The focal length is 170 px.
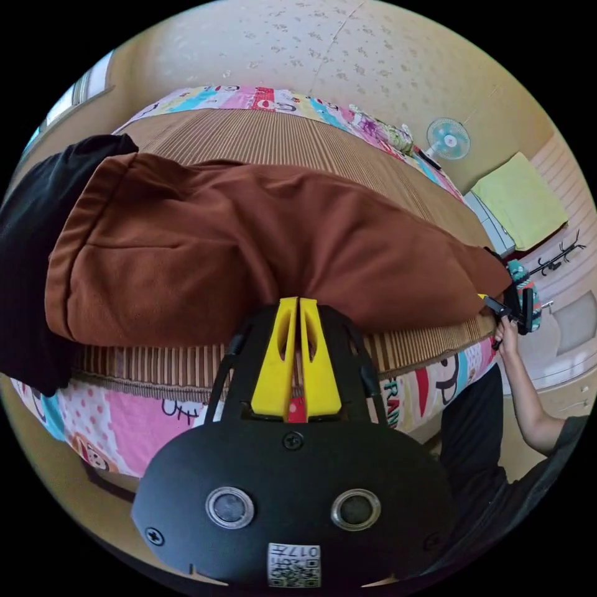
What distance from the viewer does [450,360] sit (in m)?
0.256

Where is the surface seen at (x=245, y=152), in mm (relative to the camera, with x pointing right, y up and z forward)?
(-121, 330, 281)

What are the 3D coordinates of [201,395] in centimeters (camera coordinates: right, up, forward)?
(-9.3, -8.4, 13.3)

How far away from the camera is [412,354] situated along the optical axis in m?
0.228

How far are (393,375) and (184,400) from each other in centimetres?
24.9

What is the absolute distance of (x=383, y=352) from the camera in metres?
0.213

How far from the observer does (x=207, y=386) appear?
0.453ft

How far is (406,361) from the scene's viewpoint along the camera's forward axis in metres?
0.220

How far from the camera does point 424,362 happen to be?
9.08 inches

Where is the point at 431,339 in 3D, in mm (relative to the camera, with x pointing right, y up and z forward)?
(226, -61, 249)

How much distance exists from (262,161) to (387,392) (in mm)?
459

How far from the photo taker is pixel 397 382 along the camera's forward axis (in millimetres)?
206

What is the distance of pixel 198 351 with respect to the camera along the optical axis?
14.8 cm

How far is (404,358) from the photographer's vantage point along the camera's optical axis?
22.0cm
